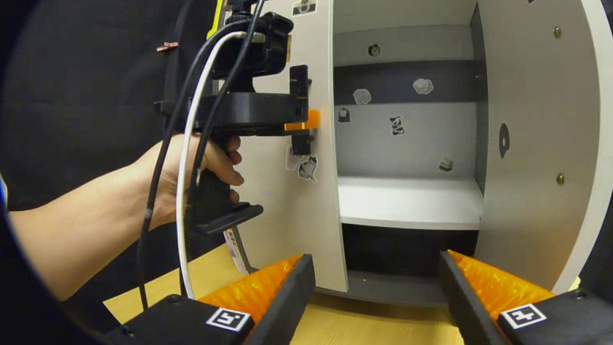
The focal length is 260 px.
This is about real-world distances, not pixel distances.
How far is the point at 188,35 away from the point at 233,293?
1397 mm

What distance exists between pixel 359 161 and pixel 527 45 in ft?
1.981

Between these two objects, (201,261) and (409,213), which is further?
(201,261)

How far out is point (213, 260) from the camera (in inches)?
32.56

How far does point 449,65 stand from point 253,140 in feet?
1.689

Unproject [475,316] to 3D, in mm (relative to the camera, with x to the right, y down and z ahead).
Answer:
(61, 71, 72)

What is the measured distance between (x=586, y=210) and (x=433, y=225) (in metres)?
0.330

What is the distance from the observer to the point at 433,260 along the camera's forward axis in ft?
1.792

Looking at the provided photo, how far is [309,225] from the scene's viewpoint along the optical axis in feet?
1.533

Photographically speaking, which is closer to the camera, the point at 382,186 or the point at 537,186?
the point at 537,186

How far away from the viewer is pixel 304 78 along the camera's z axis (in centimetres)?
34.3

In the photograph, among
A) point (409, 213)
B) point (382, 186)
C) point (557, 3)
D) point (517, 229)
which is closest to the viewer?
point (557, 3)

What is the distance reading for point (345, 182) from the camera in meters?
0.670

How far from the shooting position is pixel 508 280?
8.5 cm

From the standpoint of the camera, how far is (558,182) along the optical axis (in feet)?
0.323

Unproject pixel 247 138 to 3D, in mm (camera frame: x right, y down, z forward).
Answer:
(-113, -69, 471)

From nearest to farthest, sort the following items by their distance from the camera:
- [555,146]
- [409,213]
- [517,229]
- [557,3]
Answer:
[557,3] → [555,146] → [517,229] → [409,213]

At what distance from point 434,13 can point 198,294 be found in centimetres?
104.8

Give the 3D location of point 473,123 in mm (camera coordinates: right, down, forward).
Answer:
(415, -134, 532)

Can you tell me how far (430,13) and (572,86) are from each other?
52.9 centimetres

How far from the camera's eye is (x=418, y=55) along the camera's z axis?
0.549 meters

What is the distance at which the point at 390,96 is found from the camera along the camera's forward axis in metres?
0.619
